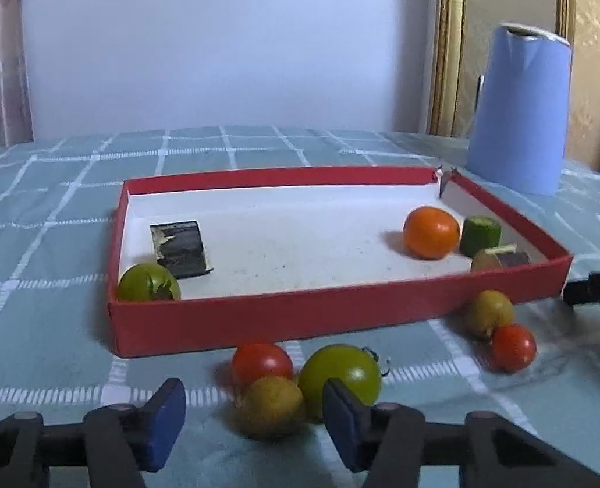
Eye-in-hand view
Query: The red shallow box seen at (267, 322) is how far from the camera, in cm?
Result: Roughly 21.3 cm.
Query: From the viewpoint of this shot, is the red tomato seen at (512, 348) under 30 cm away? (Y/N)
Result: Y.
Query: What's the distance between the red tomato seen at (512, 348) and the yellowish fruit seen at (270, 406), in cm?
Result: Roughly 13.6 cm.
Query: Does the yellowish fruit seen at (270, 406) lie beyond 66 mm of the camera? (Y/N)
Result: Y.
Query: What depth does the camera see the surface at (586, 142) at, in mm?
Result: Roughly 1096 mm.
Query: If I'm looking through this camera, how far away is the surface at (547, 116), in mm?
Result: Roughly 507 mm.
